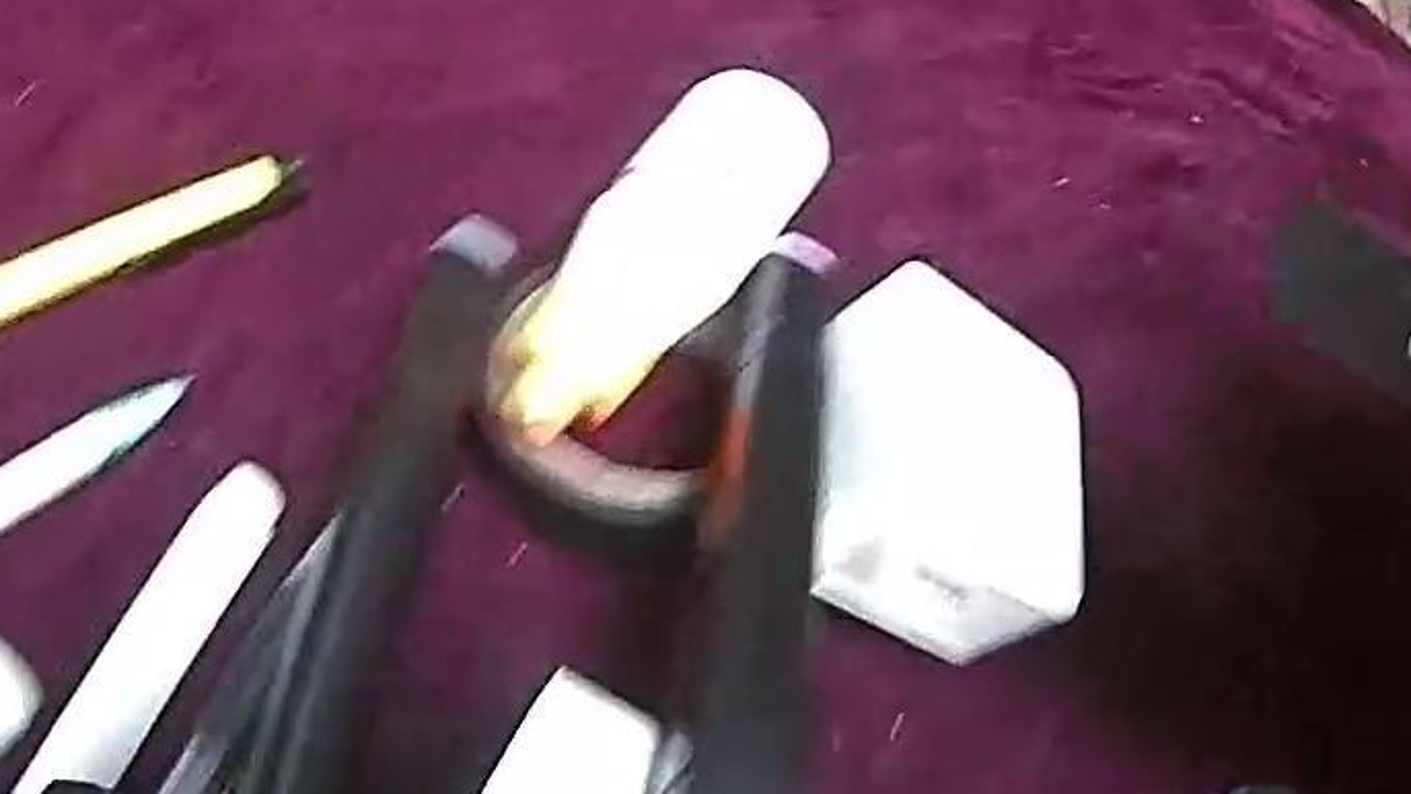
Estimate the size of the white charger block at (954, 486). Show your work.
Physical size ≈ 6.1 cm
Edges: (944, 662), (966, 290)
Apparent size = √((966 − 944)² + (662 − 290)²) = 373 px
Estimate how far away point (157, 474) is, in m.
0.204
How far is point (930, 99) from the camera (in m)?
0.290
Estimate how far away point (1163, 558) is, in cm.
21.9
